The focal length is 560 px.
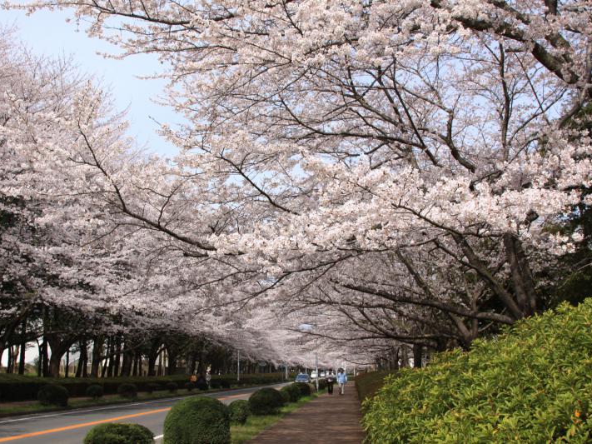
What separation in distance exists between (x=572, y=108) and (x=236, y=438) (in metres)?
9.08

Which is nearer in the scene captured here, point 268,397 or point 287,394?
point 268,397

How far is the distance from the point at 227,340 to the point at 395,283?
31.4 metres

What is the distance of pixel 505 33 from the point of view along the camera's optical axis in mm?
7143

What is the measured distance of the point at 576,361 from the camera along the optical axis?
3.26 meters

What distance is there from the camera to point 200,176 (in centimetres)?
779

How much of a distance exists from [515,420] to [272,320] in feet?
49.1

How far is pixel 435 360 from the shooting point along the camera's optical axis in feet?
20.8

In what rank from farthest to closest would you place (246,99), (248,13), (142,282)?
(142,282) → (246,99) → (248,13)

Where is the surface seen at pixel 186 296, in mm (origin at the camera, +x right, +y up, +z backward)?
(-3633, -2449, -18486)

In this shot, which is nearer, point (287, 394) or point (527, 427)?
point (527, 427)

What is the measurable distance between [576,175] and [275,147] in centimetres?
390

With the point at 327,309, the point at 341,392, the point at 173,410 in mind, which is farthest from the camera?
the point at 341,392

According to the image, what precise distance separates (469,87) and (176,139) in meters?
5.72

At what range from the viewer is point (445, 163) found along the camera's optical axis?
9.65 m

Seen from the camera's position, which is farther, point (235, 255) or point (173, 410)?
point (173, 410)

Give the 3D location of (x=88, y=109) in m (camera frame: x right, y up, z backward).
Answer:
(-2.60, 1.41, -7.02)

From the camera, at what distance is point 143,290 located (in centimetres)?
2122

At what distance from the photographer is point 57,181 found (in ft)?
25.7

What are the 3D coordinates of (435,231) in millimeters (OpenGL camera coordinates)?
(1753, -115, -7038)

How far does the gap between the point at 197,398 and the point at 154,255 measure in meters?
3.47

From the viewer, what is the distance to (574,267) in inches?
413

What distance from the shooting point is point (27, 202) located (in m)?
20.7
